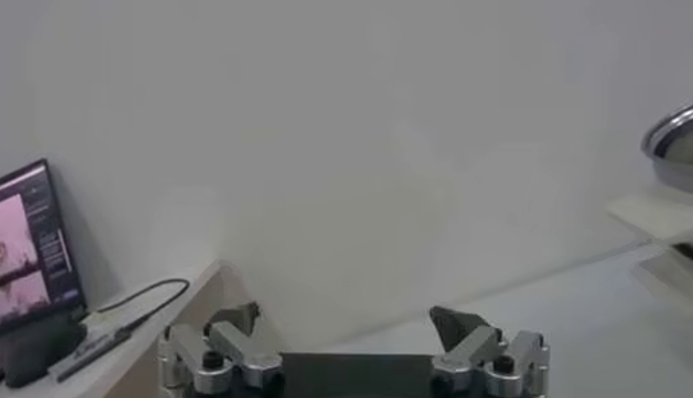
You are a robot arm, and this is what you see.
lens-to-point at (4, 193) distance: 68.5cm
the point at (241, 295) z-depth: 71.1cm
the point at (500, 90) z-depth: 61.3cm
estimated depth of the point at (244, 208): 68.0cm
